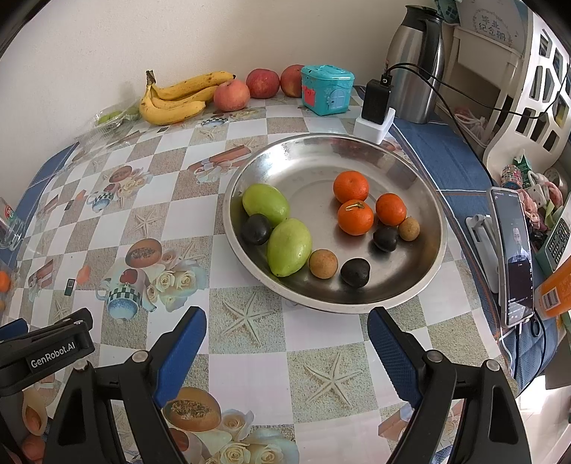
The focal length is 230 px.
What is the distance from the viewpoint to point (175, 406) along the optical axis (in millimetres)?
132

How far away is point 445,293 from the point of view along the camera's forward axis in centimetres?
18.7

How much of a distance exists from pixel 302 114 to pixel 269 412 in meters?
0.43

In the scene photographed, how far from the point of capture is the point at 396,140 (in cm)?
34.3

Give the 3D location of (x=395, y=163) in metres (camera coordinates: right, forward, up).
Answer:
(0.140, 0.260, 0.089)

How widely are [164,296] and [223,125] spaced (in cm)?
30.7

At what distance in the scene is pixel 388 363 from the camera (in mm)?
79

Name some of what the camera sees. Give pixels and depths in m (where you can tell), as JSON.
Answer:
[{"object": "teal toy house", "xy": [326, 88], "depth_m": 0.333}, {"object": "black charger", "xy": [377, 99], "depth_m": 0.282}, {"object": "phone", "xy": [515, 252]}, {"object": "steel flask", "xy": [404, 49]}, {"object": "round metal tray", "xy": [428, 215], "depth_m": 0.219}]

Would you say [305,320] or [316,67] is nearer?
[305,320]

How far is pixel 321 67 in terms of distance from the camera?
0.33 meters

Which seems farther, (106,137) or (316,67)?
(106,137)

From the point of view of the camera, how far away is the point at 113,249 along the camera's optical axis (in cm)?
23.0

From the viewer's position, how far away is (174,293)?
0.20m

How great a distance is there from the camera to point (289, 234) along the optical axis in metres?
0.19

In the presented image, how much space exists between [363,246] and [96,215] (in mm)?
376

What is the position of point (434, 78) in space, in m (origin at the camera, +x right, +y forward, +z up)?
(0.225, 0.236, 0.241)

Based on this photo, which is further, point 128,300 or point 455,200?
point 455,200

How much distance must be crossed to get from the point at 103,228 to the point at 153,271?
134 mm
